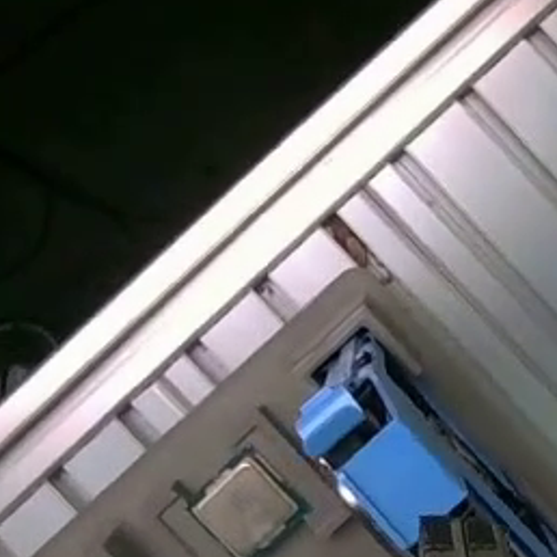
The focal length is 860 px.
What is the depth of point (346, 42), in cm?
119.1
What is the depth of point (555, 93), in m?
0.37
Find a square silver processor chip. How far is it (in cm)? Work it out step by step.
Position in the image: (245, 506)
Opposite edges: (215, 479), (275, 538)
Span in pixels = sqrt((275 - 215)^2 + (538 - 479)^2) = 84 px
Actual span ≈ 3.4 cm
Depth = focal length * actual span / span in pixels = 860 * 3.4 / 84 = 34.8 cm
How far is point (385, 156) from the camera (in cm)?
36.5
